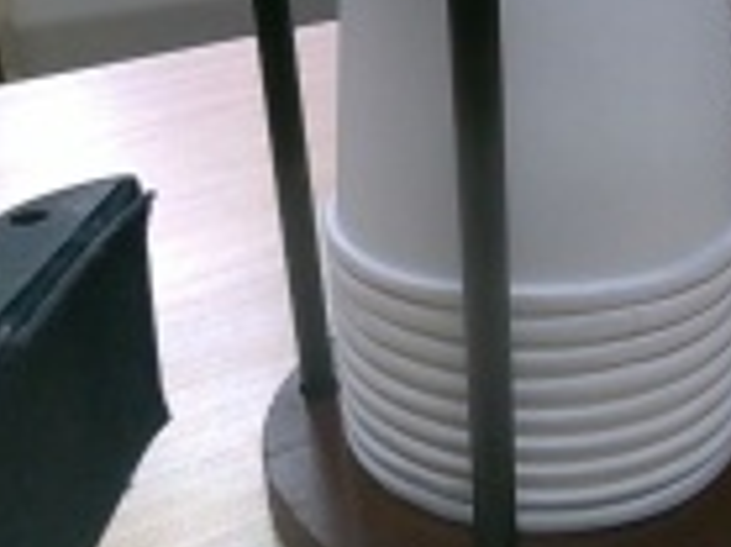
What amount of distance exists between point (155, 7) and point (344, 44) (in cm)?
152.0

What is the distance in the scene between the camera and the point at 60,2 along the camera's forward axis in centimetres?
158.0

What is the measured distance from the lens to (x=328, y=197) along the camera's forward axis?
1.183 ft

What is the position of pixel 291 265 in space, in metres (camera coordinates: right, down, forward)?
(-0.013, -0.002, 0.217)

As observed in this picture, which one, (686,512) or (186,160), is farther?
(186,160)

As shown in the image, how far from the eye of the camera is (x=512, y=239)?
0.171 metres

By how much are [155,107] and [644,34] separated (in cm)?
31.7

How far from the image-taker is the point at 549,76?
0.161 m

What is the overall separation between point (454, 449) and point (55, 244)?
111mm

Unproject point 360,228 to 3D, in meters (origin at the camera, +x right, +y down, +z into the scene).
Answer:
(-0.001, -0.008, 0.189)

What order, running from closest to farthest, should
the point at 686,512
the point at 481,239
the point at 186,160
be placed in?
the point at 481,239
the point at 686,512
the point at 186,160

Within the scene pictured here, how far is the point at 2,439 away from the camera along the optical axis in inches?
3.00

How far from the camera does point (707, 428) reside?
191mm

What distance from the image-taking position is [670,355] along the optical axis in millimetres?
180

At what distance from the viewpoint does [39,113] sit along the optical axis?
0.457 meters

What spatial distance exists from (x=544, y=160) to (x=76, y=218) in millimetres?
88

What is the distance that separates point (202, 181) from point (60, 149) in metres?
0.067

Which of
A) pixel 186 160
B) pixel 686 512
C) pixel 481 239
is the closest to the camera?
pixel 481 239

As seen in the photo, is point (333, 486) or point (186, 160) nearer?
point (333, 486)

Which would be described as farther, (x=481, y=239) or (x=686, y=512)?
(x=686, y=512)

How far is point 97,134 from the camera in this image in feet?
1.401

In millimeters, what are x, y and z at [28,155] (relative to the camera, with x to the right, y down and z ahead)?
(-118, -43, 413)
